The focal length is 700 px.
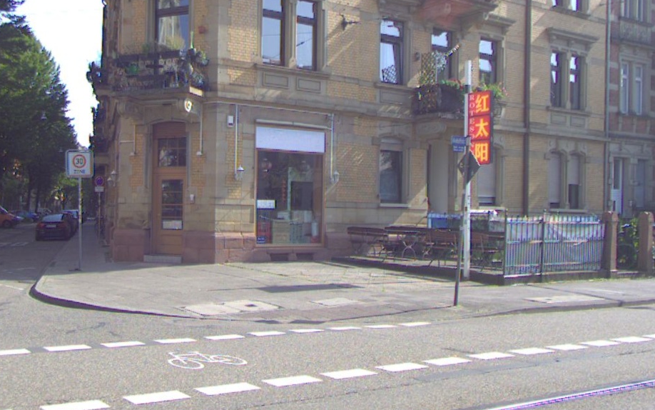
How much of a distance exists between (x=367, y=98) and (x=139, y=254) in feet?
28.3

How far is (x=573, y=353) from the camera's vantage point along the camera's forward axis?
8353 millimetres

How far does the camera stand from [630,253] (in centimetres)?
2053

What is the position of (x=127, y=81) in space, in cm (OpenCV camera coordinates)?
(-560, -334, 1912)

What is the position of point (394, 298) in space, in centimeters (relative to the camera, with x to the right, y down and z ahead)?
(111, 158, 1272)

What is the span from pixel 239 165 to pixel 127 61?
4.08 meters

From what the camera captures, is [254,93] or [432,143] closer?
[254,93]

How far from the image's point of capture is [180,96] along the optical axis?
701 inches

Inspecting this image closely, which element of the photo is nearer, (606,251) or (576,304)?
(576,304)

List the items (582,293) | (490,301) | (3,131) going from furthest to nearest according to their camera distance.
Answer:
(3,131) > (582,293) > (490,301)

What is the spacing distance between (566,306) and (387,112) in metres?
10.7

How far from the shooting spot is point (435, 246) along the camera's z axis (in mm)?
23352

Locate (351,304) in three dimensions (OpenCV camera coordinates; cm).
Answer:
(36, 159, 1196)

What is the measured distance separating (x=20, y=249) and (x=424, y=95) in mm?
15024

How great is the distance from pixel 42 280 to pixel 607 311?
10538mm

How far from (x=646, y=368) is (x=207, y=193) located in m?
12.7

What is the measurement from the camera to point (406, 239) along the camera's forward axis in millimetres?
23522

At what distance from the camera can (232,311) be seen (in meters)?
11.0

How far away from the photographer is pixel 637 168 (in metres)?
32.9

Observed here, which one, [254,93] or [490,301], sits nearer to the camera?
[490,301]

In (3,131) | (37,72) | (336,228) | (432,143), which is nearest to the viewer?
(336,228)

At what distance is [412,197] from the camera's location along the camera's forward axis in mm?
23847

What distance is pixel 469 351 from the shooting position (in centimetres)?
811
